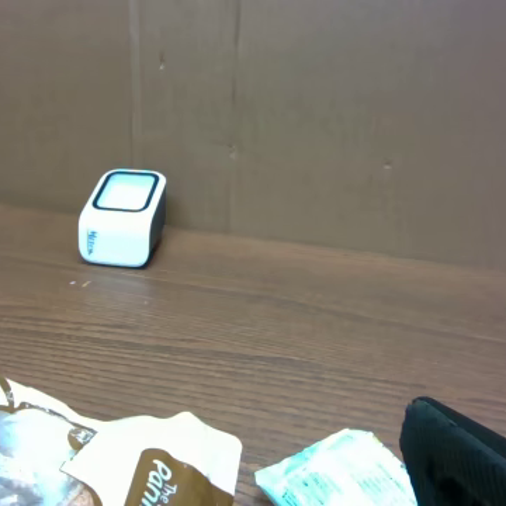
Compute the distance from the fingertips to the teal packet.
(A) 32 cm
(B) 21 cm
B
